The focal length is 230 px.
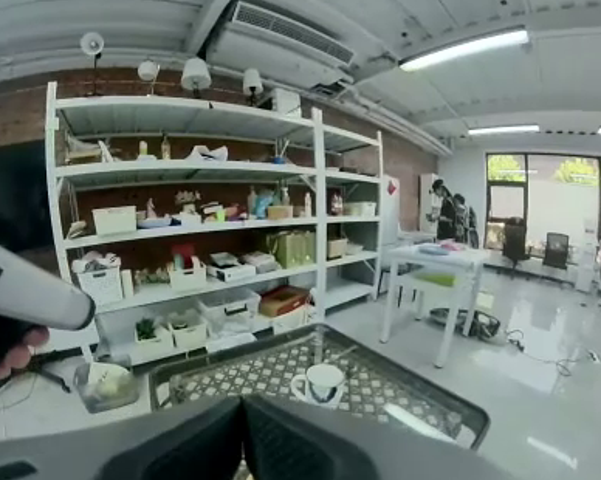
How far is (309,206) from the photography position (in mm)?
2094

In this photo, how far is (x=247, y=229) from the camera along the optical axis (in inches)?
91.63

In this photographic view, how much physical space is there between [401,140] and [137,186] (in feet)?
14.661

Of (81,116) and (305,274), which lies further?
(305,274)

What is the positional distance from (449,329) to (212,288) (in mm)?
1653

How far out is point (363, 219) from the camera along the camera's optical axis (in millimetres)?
2527

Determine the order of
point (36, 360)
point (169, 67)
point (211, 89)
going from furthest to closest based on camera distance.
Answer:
point (211, 89)
point (169, 67)
point (36, 360)

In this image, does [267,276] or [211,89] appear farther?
[211,89]

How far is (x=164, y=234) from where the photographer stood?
50.59 inches

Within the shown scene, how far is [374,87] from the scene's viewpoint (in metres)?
3.223

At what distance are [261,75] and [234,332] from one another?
2548 millimetres

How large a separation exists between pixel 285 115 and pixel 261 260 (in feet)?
3.927

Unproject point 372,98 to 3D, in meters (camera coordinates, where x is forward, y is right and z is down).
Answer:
(3.570, 1.186, -2.214)

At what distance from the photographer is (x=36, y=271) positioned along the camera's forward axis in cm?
7.0

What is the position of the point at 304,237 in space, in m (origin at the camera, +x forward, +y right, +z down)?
(2.068, 0.035, -0.021)

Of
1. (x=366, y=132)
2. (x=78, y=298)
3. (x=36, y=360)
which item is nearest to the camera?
(x=78, y=298)

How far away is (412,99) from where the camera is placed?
358.7 centimetres

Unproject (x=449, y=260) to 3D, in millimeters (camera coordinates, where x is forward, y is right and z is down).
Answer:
(1492, 987, 107)

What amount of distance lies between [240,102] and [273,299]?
6.587ft

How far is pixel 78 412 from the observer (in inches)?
29.07

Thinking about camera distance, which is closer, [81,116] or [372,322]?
[81,116]

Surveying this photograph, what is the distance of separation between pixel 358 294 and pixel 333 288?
300mm

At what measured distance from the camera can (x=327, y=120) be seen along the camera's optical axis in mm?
3072
